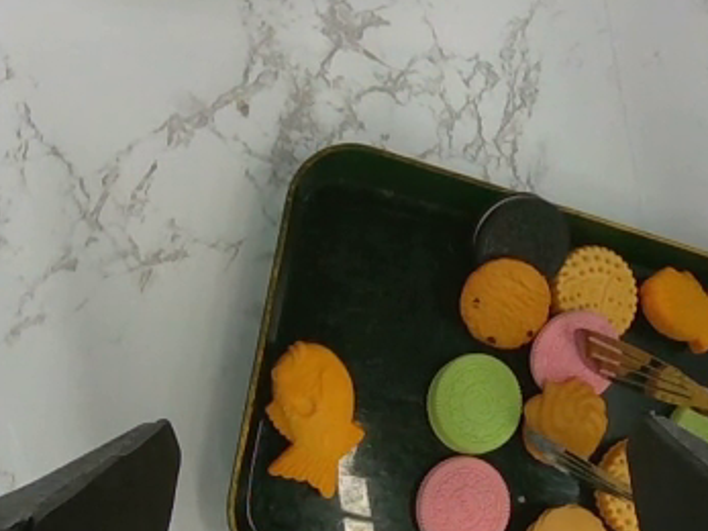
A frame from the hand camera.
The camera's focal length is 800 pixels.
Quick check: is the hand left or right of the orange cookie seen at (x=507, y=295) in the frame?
left
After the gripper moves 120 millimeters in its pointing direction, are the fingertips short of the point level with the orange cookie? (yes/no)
Yes.
